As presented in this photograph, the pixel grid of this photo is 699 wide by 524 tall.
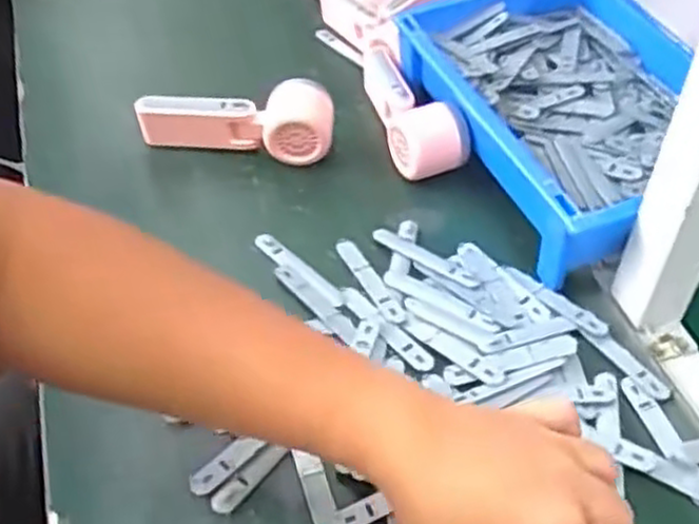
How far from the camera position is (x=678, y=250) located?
50.8cm

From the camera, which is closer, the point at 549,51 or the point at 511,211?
the point at 511,211

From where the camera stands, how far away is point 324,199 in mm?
667

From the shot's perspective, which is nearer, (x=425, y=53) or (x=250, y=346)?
(x=250, y=346)

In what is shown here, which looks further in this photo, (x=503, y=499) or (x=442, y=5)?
(x=442, y=5)

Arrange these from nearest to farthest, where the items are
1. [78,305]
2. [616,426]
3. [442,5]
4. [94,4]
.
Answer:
[78,305] < [616,426] < [442,5] < [94,4]

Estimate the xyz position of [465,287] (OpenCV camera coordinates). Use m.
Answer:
(0.088, 0.019, 0.587)

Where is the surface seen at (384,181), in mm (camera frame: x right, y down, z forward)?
(31, -69, 670)

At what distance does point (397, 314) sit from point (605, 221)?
161 mm

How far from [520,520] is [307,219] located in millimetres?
340

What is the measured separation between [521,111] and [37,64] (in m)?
0.634

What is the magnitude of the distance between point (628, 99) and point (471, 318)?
255mm

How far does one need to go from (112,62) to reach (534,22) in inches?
21.26

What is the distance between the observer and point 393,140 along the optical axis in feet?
2.200

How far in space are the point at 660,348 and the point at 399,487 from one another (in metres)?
0.269

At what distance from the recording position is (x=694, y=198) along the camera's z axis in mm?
475

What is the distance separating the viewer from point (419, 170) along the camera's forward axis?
66.9 cm

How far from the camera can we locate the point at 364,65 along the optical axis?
2.594 ft

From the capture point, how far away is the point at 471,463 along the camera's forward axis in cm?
37.3

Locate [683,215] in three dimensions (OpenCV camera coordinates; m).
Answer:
(0.213, -0.029, 0.485)

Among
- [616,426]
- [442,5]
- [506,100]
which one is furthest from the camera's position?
[442,5]

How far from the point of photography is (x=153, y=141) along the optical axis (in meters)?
0.717

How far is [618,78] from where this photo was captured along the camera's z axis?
2.235 feet
